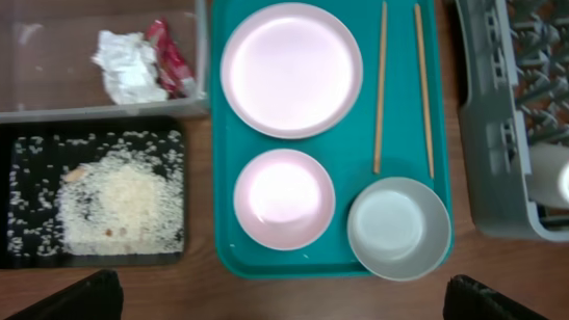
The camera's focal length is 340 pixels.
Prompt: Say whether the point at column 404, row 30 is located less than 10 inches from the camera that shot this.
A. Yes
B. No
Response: B

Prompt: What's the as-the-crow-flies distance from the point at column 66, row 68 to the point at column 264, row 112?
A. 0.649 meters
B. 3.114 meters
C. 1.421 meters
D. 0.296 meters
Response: D

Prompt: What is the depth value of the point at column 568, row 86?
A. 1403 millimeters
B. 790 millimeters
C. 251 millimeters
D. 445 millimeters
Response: D

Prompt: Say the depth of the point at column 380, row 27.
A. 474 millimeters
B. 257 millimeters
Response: A

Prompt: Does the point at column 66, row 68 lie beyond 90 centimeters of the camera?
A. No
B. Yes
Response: A

